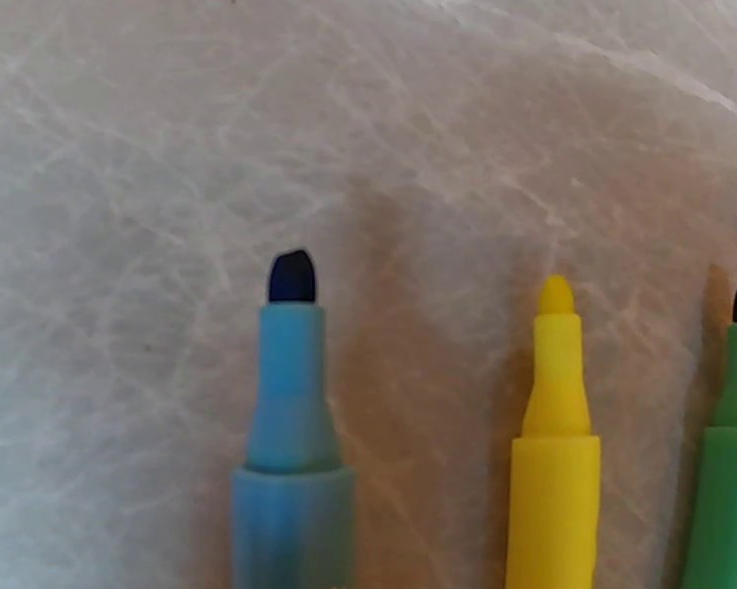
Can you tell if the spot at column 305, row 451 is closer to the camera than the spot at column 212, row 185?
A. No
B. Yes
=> B
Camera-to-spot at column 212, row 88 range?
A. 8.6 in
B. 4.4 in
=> B
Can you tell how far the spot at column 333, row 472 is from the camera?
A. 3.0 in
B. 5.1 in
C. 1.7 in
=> A
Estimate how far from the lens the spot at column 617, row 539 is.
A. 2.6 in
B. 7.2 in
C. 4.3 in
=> C
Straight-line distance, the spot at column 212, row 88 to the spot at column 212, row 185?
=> 0.7 in
